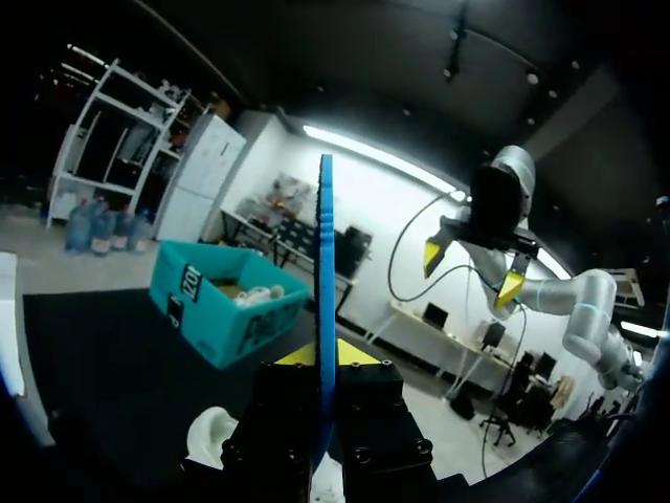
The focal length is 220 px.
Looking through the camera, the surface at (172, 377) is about 263 mm away.
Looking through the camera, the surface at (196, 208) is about 2777 mm away.
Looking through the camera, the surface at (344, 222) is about 3275 mm away.
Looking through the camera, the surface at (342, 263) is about 2906 mm away.
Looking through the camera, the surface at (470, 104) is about 1739 mm away.
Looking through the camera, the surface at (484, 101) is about 1549 mm away.
